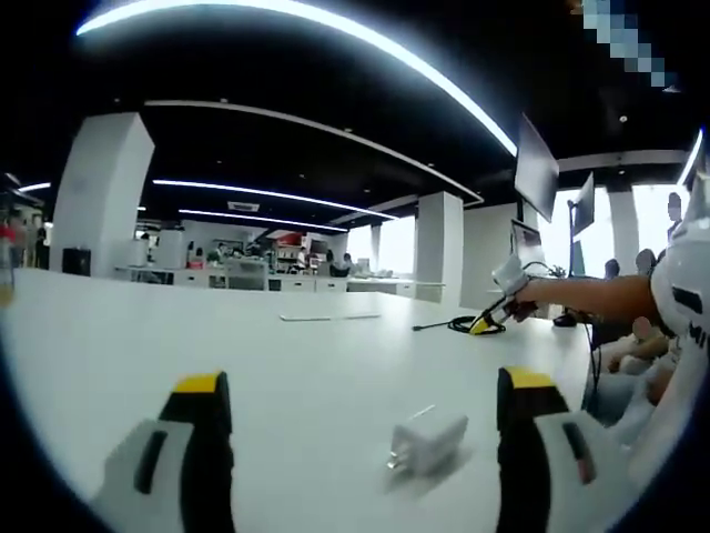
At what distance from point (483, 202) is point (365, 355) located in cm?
583.5

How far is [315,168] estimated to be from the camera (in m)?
3.989

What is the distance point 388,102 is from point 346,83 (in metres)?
0.568

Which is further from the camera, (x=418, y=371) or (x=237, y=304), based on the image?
(x=237, y=304)

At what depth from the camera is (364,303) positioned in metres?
0.905

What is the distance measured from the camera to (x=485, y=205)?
16.992ft

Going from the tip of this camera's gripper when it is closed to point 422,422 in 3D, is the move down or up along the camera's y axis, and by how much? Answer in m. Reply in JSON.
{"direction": "down", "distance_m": 0.054}

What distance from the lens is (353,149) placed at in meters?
3.387

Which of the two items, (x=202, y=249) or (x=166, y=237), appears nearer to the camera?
(x=166, y=237)

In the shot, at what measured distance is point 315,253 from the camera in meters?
5.741

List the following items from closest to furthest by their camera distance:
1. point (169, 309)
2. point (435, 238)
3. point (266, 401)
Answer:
point (266, 401)
point (169, 309)
point (435, 238)

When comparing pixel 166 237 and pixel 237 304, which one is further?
pixel 166 237

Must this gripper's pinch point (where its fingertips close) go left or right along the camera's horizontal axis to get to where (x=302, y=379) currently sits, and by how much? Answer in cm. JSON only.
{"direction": "left", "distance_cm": 6.8}

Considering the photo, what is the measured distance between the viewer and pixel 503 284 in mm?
439

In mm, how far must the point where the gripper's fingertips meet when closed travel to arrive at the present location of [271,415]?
128

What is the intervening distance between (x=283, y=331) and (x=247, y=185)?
5009 mm

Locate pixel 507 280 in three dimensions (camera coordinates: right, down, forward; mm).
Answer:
(319, 33, 432)

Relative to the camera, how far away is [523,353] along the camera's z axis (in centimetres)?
33.1

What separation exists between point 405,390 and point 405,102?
9.483 feet

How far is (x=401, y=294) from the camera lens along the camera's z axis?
337.4cm

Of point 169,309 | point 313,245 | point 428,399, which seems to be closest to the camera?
point 428,399

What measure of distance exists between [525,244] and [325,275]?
10.624 ft

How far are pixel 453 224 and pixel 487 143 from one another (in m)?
2.249

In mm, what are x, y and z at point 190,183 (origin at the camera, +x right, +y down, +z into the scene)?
(-3654, -1751, 3852)

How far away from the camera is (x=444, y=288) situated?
465.2 cm

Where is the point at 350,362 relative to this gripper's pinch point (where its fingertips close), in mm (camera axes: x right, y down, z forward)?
(-12, 95, 204)

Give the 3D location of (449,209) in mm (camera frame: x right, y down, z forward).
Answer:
(1992, -1229, 4807)
